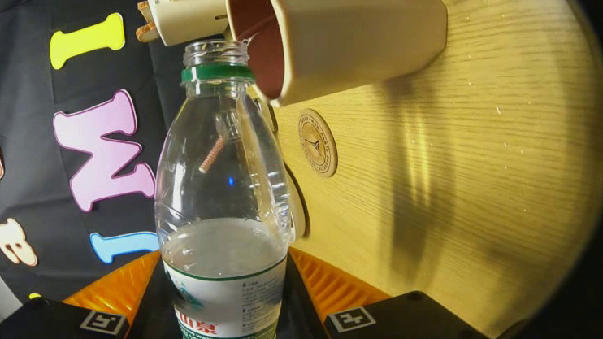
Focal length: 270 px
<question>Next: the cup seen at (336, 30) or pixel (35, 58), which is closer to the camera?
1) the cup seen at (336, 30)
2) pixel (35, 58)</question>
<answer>1) the cup seen at (336, 30)</answer>
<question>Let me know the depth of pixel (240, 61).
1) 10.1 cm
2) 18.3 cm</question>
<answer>1) 10.1 cm</answer>
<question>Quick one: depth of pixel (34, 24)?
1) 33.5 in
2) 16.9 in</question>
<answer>2) 16.9 in</answer>
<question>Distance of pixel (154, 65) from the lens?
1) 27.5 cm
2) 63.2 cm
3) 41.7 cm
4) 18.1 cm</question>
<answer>2) 63.2 cm</answer>
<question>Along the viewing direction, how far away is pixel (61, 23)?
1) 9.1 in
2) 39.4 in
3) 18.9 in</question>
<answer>3) 18.9 in</answer>
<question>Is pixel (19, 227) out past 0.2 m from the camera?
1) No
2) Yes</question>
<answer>2) Yes</answer>
